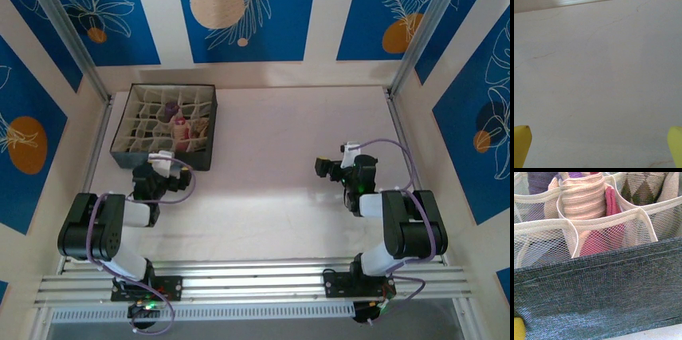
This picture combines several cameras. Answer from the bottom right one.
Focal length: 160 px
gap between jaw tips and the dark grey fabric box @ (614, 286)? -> About 2.4 cm.
